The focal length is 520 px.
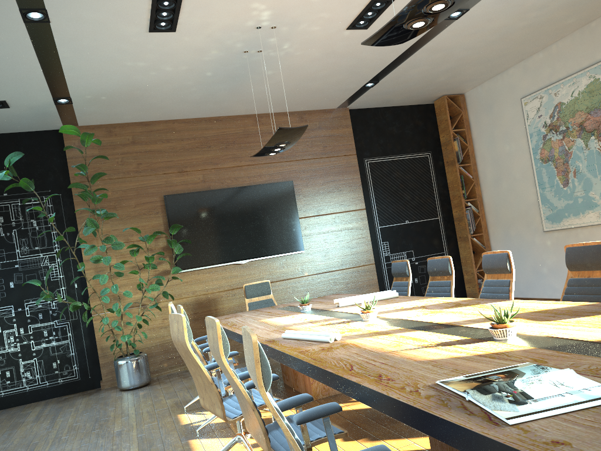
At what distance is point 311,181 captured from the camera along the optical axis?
8.48 meters

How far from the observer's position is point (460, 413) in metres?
1.63

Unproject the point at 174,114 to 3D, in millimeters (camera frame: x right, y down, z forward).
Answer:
(-1844, -1972, 7581)

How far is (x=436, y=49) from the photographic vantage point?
22.0ft

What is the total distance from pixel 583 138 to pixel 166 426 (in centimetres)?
634

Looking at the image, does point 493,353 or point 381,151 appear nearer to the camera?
point 493,353

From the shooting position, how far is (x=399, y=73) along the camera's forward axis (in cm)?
744

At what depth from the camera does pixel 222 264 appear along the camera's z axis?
25.7ft

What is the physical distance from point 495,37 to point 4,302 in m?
7.35

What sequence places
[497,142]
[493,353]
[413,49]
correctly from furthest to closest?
1. [497,142]
2. [413,49]
3. [493,353]

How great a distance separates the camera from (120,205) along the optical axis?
7.50 m

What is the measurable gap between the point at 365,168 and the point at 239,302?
124 inches

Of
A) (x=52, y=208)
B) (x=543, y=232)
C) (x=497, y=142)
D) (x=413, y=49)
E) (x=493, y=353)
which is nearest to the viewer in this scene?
(x=493, y=353)

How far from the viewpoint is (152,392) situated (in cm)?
646

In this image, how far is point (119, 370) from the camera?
6.81 m

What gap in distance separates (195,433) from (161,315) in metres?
3.33

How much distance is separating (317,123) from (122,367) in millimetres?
4823

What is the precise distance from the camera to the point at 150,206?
764 cm

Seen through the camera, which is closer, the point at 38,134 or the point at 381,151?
the point at 38,134

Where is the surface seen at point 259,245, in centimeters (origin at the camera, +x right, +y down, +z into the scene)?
(-64, -6, 805)

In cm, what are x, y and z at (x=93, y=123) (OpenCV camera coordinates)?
(-295, -179, 739)

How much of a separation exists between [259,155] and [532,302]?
336cm

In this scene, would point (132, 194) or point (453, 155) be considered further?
point (453, 155)
